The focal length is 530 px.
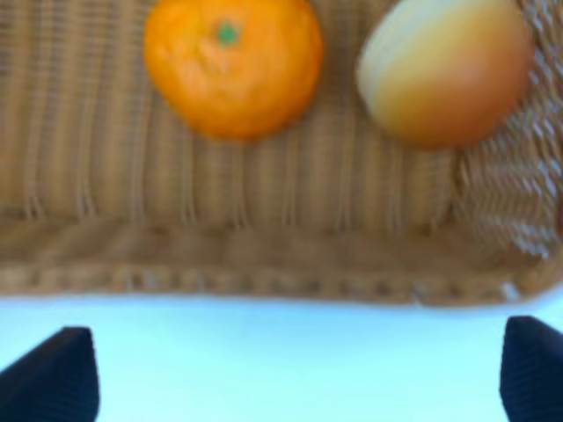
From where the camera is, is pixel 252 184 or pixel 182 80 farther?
pixel 252 184

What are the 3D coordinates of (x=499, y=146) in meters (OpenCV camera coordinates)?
(0.101, -0.032, 0.247)

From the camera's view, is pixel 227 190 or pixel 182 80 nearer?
pixel 182 80

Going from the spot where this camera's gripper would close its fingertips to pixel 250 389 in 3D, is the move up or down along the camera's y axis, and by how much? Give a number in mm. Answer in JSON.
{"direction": "down", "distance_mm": 58}

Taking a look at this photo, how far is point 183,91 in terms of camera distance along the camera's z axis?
9.01 inches

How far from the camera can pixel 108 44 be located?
0.28 metres

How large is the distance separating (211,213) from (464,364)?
15.2cm

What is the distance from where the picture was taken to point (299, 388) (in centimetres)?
27.1

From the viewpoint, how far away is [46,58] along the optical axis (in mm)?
277

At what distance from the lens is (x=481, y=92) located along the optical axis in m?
0.22

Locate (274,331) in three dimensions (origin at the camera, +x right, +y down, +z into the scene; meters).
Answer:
(-0.003, 0.060, 0.275)

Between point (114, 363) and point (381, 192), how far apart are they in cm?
16.1

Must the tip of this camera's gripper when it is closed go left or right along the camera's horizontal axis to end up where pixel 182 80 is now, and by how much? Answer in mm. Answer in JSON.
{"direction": "left", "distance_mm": 46}

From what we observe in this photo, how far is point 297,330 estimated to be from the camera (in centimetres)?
27.6

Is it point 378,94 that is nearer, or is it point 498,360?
point 378,94

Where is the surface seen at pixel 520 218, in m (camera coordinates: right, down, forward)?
(0.103, 0.002, 0.230)

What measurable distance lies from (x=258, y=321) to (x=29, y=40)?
188 mm

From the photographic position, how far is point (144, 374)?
10.63 inches

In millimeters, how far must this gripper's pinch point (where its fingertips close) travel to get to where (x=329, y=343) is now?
161

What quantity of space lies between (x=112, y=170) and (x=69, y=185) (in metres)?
0.02

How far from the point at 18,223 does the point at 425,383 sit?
0.22 metres

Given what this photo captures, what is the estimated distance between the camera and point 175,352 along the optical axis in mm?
272

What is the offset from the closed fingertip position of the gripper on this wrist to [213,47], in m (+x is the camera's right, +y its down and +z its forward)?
(-0.033, -0.100, 0.103)

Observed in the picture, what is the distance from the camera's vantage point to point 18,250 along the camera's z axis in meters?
0.22

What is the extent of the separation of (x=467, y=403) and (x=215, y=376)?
5.07 inches
